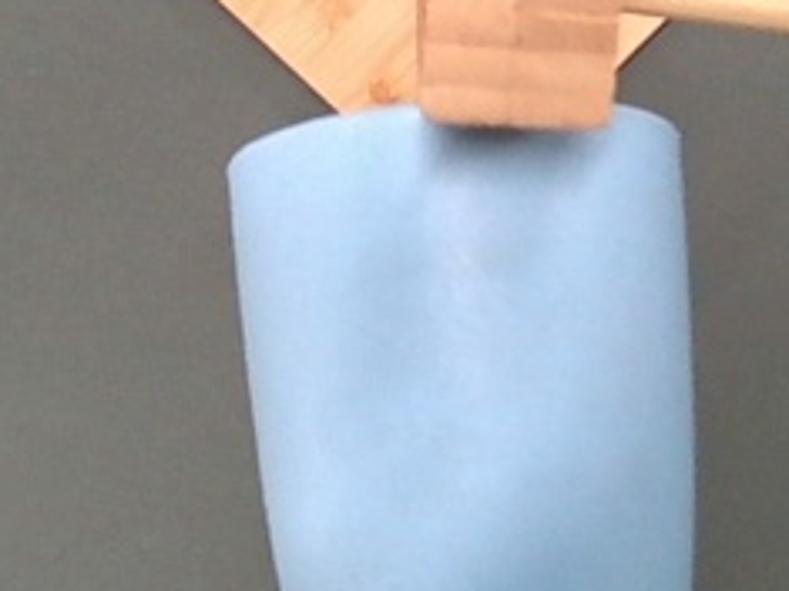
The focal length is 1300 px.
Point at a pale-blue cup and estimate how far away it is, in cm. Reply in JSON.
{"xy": [461, 293], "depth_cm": 19.1}
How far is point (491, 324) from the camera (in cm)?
19.1
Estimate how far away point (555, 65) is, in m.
0.167
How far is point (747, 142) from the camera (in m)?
0.521
